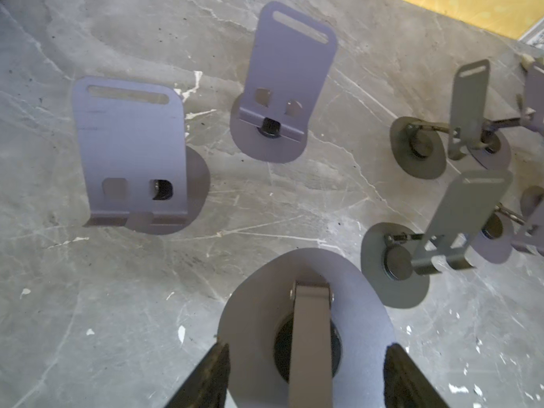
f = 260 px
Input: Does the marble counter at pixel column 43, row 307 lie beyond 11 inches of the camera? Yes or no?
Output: No.
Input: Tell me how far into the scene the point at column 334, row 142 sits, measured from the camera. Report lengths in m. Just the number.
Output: 0.293
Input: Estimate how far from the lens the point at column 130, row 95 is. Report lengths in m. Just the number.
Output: 0.171
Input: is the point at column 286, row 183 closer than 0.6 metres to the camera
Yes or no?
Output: Yes.
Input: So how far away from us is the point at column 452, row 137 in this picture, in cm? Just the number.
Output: 25.2
